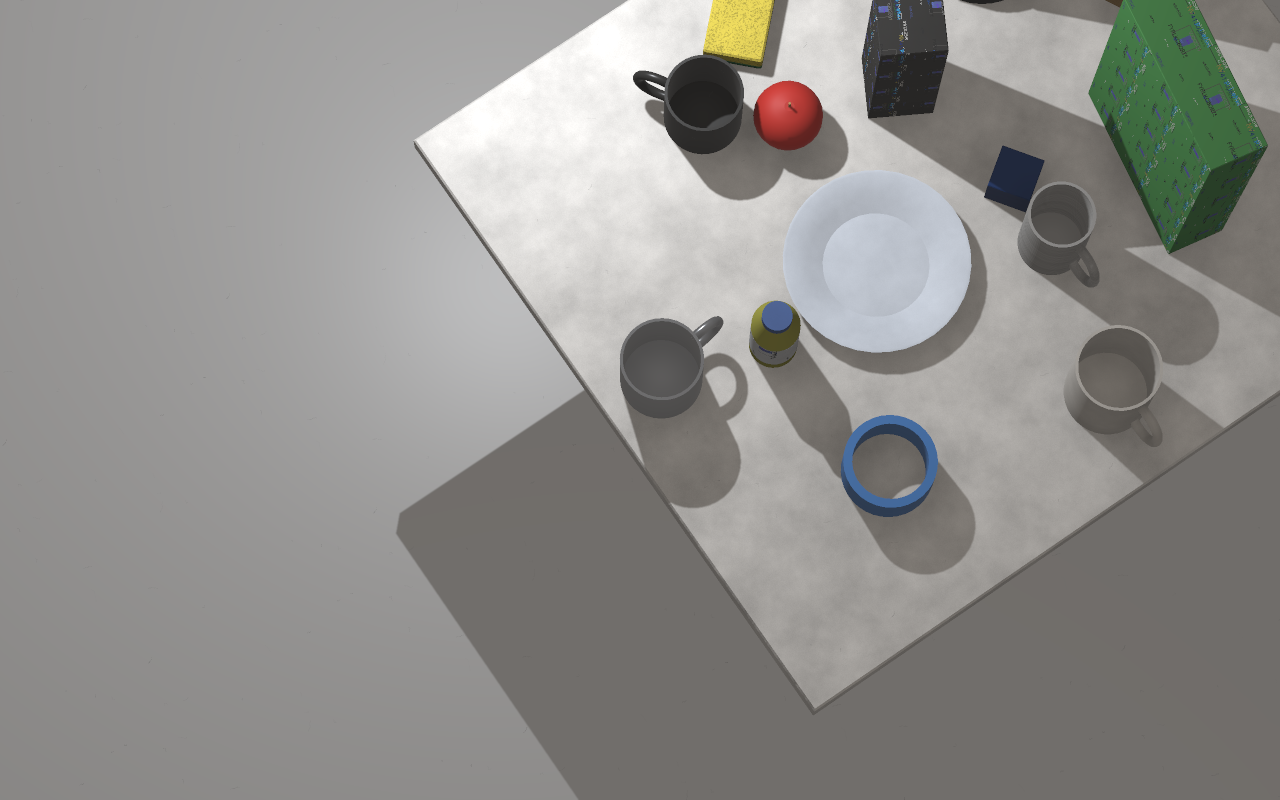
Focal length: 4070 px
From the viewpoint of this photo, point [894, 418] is 13.2 ft away.
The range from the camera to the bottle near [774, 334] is 13.1 ft.
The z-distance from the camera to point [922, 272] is 13.5 ft.
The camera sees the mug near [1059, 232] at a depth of 13.5 ft.
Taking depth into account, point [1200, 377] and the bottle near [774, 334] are 1.5 ft apart.
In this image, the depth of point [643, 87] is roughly 13.5 ft.
